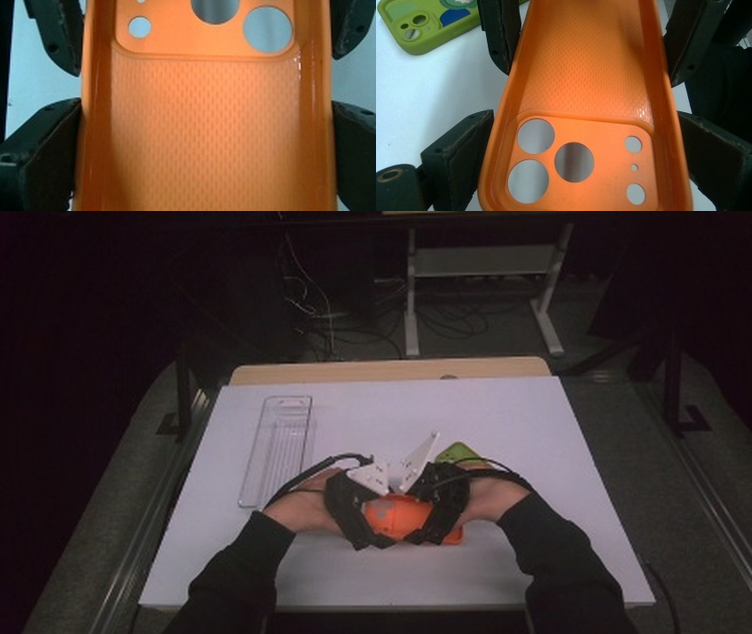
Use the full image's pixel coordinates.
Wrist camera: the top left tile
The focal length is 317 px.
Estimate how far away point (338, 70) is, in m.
0.181
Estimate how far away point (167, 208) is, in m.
0.087
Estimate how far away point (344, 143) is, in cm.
7.9
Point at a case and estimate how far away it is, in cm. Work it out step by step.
Position in the image: (205, 137)
Edge pixels: (82, 93), (330, 93)
Span in the image = 330 - 82 = 248 px
Actual span ~ 6.6 cm
Depth = focal length * actual span / span in the image = 317 * 6.6 / 248 = 8.4 cm
